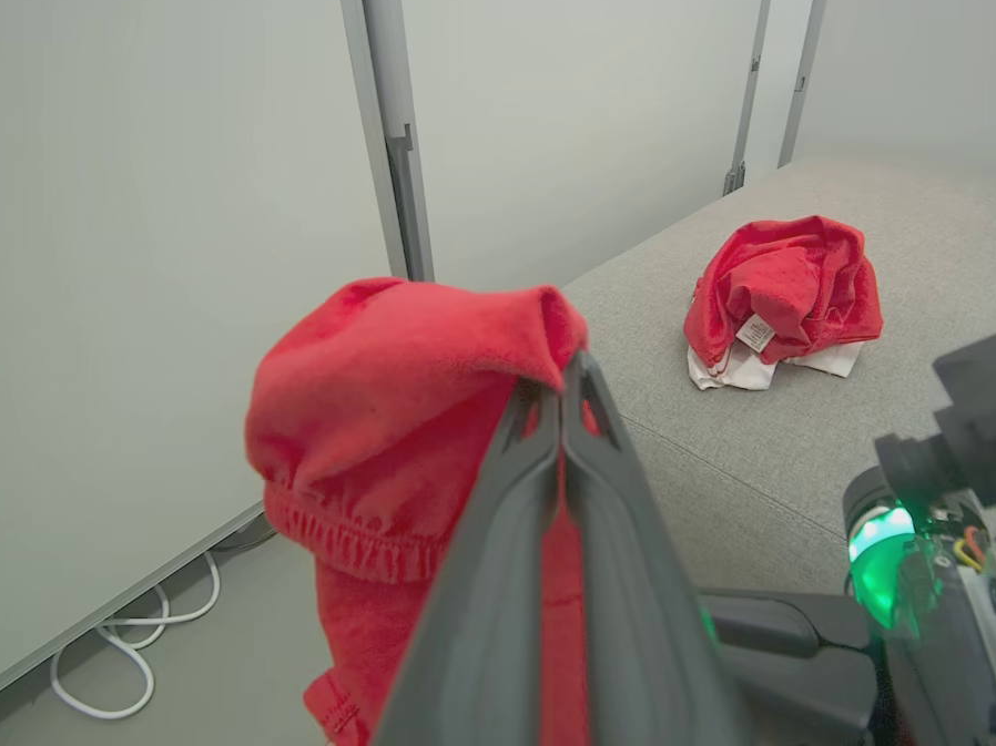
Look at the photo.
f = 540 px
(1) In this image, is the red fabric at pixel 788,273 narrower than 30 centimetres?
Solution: Yes
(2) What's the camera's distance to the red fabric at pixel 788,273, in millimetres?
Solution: I'd say 430 millimetres.
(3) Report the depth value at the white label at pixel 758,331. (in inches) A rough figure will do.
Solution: Looks like 18 inches.
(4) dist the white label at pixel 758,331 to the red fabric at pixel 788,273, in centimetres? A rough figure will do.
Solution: Close to 6 centimetres.
